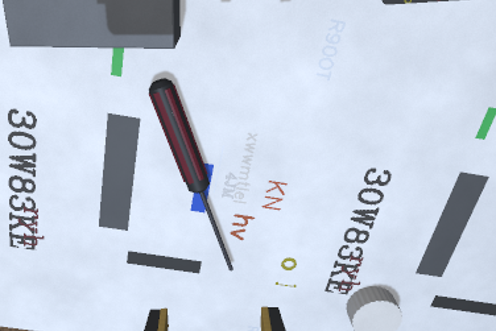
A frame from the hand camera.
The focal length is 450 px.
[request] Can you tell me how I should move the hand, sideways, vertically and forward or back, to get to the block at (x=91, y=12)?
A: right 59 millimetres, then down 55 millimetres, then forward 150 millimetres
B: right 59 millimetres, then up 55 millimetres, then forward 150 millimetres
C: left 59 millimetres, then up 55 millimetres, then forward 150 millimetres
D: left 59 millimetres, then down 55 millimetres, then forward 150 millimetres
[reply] C
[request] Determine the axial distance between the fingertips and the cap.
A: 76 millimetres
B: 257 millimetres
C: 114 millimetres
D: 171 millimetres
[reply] D
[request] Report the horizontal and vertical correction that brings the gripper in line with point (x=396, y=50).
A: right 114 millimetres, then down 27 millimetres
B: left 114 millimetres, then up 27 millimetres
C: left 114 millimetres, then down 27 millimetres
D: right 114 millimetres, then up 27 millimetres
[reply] D
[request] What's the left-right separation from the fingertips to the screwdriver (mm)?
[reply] Left 17 millimetres
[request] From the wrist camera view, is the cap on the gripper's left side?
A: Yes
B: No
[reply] B
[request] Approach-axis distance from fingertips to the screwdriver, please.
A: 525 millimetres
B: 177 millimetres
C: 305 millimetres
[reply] B
